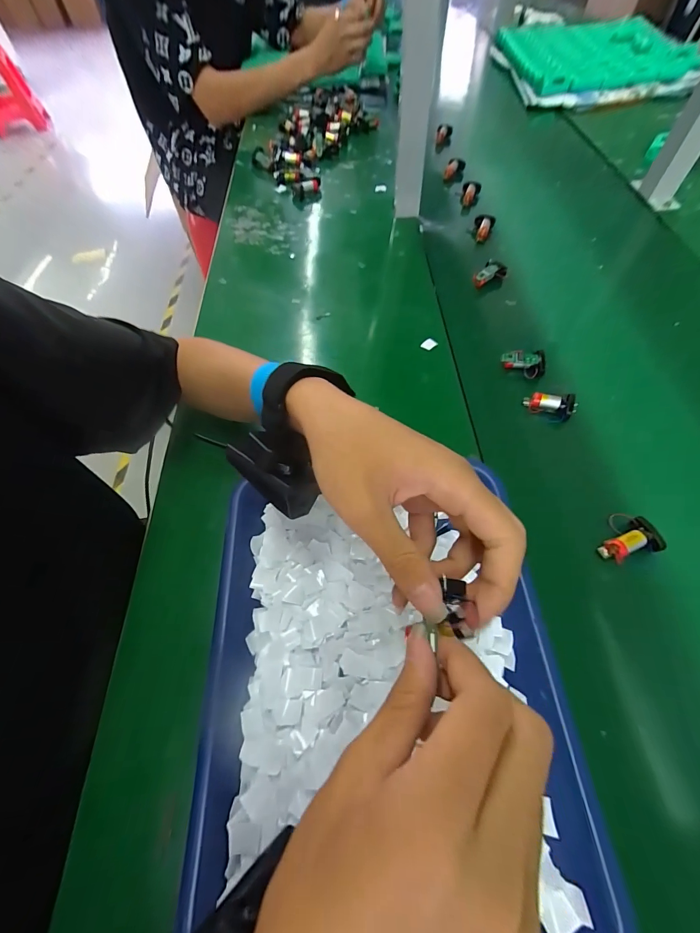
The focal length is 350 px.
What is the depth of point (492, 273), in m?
0.515
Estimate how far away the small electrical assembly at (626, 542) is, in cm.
32.9
